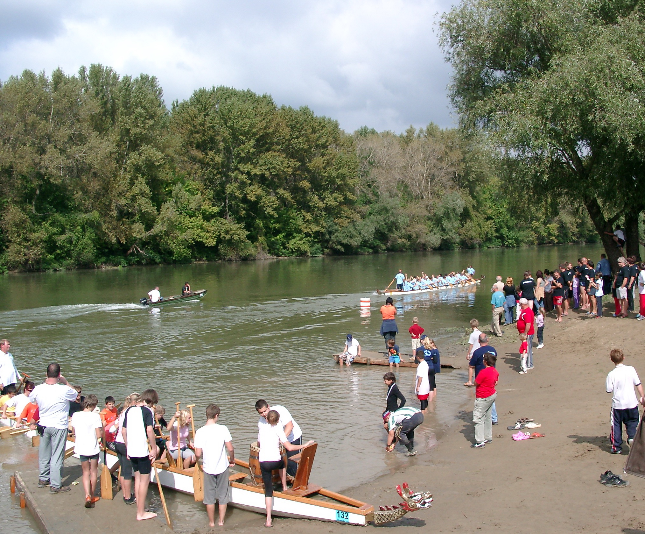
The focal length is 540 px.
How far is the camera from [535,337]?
17.0 metres

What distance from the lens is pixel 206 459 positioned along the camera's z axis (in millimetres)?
7488

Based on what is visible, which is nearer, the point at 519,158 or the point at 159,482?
the point at 159,482

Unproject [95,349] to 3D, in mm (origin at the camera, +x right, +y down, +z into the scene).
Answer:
(-8651, 3138, 20734)

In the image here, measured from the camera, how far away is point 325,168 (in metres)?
72.1

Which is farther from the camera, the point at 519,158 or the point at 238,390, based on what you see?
the point at 519,158

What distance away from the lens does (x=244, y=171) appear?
6494cm

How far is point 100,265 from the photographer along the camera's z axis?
2222 inches

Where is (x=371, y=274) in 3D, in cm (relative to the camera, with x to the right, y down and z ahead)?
(422, 66, 4694)

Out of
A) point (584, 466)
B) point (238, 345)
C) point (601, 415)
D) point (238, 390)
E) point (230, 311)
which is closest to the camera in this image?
point (584, 466)

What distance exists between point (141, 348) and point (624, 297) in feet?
54.6

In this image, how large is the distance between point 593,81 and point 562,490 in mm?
15396

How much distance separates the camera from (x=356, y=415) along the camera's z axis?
12562 mm

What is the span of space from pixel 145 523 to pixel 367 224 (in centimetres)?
6747

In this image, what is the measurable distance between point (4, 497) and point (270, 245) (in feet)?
207

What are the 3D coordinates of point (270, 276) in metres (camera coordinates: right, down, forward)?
(-4.51, 0.83, 47.31)

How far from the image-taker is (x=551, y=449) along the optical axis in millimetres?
9039

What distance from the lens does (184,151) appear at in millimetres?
64438

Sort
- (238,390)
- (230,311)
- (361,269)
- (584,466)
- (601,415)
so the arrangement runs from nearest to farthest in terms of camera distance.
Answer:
(584,466) → (601,415) → (238,390) → (230,311) → (361,269)

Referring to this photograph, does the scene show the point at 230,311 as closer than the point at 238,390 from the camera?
No

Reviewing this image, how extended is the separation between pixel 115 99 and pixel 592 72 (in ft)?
161

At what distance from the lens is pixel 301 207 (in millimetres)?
73875

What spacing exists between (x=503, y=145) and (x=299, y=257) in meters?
52.0
